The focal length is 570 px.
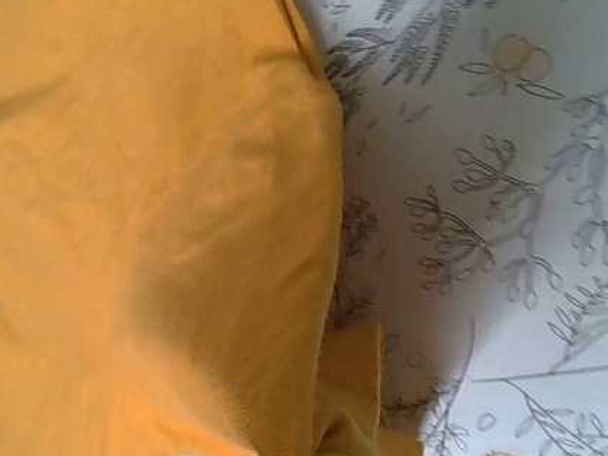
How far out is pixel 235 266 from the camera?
215mm

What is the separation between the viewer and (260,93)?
21.7cm

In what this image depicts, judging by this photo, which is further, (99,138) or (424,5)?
(99,138)

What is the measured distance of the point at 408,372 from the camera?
197mm

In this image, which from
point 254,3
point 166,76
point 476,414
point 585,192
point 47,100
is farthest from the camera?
point 47,100

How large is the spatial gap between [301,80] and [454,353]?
0.11m

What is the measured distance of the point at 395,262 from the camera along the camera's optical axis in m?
0.20

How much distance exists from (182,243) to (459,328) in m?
0.12

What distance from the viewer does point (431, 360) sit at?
0.629 ft

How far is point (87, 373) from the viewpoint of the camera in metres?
0.30

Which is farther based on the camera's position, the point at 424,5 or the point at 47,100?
the point at 47,100

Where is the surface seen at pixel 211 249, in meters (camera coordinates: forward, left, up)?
(0.228, 0.037, -0.009)

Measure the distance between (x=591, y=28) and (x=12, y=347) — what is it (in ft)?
1.12

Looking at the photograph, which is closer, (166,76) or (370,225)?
(370,225)

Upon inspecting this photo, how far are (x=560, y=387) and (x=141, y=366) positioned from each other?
0.586 ft

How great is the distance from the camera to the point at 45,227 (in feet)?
1.00

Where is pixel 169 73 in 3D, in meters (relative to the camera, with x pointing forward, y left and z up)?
(0.248, 0.058, 0.067)

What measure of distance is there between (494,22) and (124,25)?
6.59 inches

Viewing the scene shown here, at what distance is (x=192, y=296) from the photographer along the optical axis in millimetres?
230

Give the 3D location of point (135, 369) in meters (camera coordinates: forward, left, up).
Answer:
(0.265, 0.081, -0.068)

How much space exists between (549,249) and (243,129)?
118 mm

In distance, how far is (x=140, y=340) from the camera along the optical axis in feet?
0.84

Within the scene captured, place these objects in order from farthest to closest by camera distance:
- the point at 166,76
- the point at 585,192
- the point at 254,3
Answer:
the point at 166,76 → the point at 254,3 → the point at 585,192
